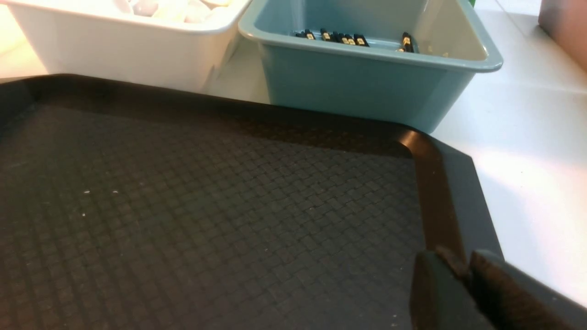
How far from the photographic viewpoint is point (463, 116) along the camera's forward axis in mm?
447

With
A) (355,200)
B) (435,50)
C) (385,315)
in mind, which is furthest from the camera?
(435,50)

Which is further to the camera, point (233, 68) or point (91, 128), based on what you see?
point (233, 68)

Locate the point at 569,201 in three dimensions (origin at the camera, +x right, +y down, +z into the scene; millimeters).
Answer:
(221, 24, 345)

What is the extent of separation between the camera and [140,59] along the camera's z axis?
38.9cm

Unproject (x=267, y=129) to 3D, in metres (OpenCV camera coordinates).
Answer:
(-0.033, -0.041, 0.393)

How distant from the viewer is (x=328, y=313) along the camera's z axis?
0.801 feet

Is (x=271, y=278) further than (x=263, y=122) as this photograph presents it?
No

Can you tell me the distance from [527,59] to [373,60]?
34.7 cm

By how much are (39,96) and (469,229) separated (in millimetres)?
395

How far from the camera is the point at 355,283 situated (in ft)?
0.861

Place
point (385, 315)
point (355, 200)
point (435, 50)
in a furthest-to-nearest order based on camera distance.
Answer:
point (435, 50)
point (355, 200)
point (385, 315)

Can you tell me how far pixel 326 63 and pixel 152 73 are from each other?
17.0cm

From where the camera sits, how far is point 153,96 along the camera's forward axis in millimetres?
406

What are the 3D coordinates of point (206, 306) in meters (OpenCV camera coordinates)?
(-0.056, 0.078, 0.243)

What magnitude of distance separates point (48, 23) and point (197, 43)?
5.42 inches

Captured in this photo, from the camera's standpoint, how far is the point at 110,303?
0.240 m

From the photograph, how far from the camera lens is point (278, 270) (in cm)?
26.7

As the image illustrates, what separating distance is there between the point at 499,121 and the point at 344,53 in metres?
0.206

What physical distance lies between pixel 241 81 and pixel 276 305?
0.941 feet

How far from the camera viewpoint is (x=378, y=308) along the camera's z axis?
250mm

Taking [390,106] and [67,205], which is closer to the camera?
[67,205]

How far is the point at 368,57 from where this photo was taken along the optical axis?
0.338m
